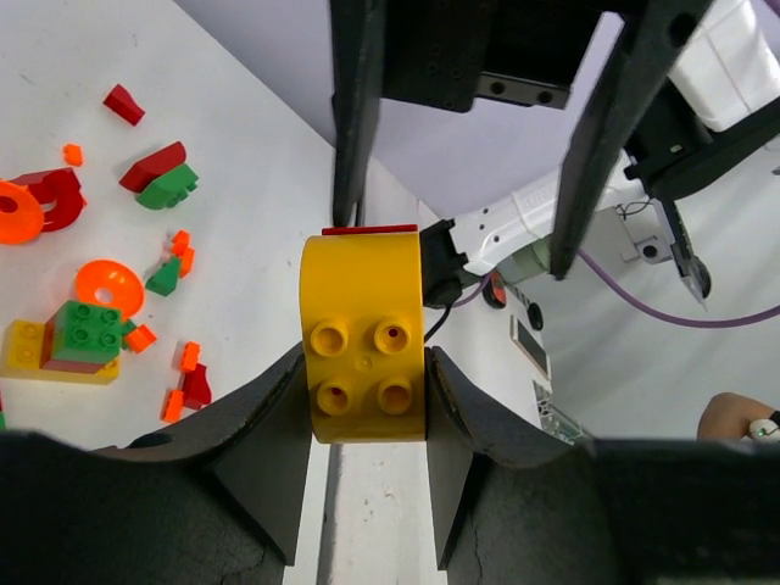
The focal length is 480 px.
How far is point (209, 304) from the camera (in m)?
0.434
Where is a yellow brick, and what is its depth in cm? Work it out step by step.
Pixel: (361, 287)
Edge pixels: (359, 236), (366, 441)
Apparent size = √((366 − 359)² + (441 − 236)²) = 205 px
Physical size ≈ 5.6 cm
Distance = focal length × physical size / apparent size = 480 × 5.6 / 205 = 13.1 cm
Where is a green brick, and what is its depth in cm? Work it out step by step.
Pixel: (88, 329)
Edge pixels: (84, 360), (90, 305)
Apparent size = √((90 − 84)² + (360 − 305)²) = 55 px
Physical size ≈ 3.4 cm
Distance = focal length × physical size / apparent size = 480 × 3.4 / 55 = 29.7 cm
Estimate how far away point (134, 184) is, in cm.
41.2
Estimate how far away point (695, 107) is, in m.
0.369
